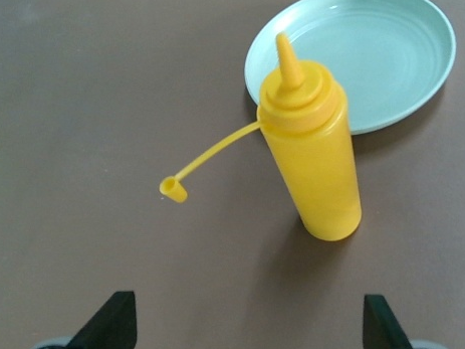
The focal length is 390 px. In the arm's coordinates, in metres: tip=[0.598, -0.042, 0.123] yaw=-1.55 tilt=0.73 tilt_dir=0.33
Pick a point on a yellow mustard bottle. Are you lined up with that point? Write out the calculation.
Yellow mustard bottle: pixel (311, 155)
Spot straight below the gripper: (309, 341)
Error right in the picture ≈ 0.029 m
Error up in the picture ≈ 0.072 m
Picture right, in the arm's axes = (cos(yaw), sin(yaw)) = (cos(-1.55), sin(-1.55)) = (0.021, -1.000)
Picture up, in the arm's axes = (-sin(yaw), cos(yaw)) = (1.000, 0.021)
Move = error right × picture right + error up × picture up = 0.029 × (0.021, -1.000) + 0.072 × (1.000, 0.021) = (0.073, -0.027) m
New position = tip + move = (0.598, -0.042) + (0.073, -0.027) = (0.671, -0.069) m
Distance to move = √(0.073² + (-0.027)²) = 0.078 m
Lined up (within 0.02 m)? 0.078 ≥ 0.02, so no
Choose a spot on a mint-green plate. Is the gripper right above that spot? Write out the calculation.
Mint-green plate: pixel (378, 48)
Spot straight below the gripper: (309, 341)
Error right in the picture ≈ 0.084 m
Error up in the picture ≈ 0.265 m
Picture right, in the arm's axes = (cos(yaw), sin(yaw)) = (cos(-1.55), sin(-1.55)) = (0.021, -1.000)
Picture up, in the arm's axes = (-sin(yaw), cos(yaw)) = (1.000, 0.021)
Move = error right × picture right + error up × picture up = 0.084 × (0.021, -1.000) + 0.265 × (1.000, 0.021) = (0.267, -0.078) m
New position = tip + move = (0.598, -0.042) + (0.267, -0.078) = (0.865, -0.120) m
Distance to move = √(0.267² + (-0.078)²) = 0.278 m
Lined up (within 0.02 m)? 0.278 ≥ 0.02, so no
